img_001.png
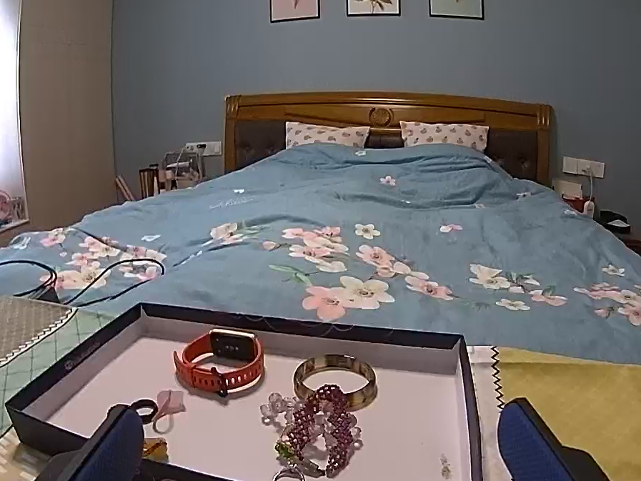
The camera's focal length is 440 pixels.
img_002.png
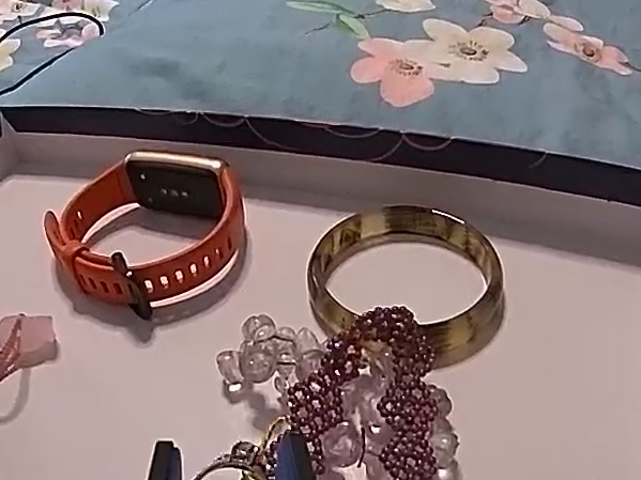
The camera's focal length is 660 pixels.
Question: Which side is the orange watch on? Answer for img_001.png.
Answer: left

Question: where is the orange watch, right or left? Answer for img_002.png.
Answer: left

